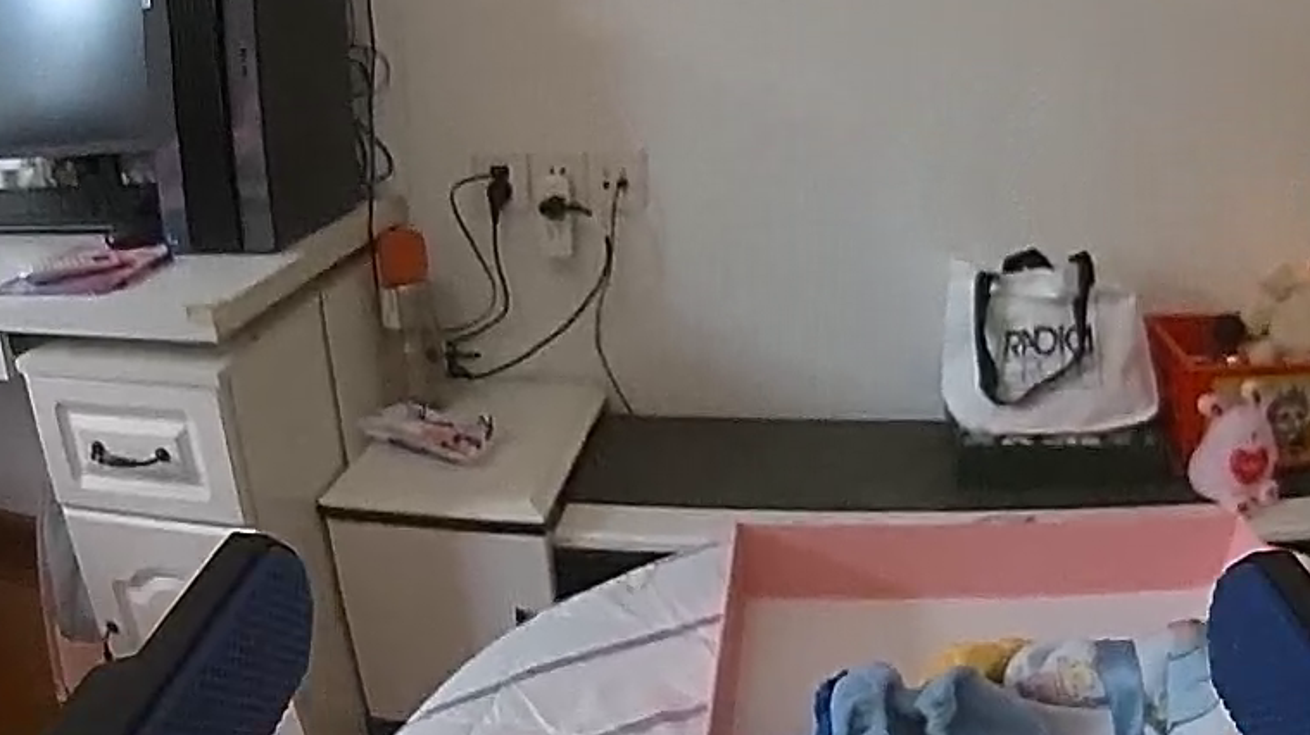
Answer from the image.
Input: If the frame stays fixed, which way must the picture move to put the white tote bag at pixel (1043, 349) in the centre, right or left?
Output: left
Input: Between the white tote bag at pixel (1043, 349) and the image centre, which has the smaller pixel x-coordinate, the centre or the object?
Output: the centre
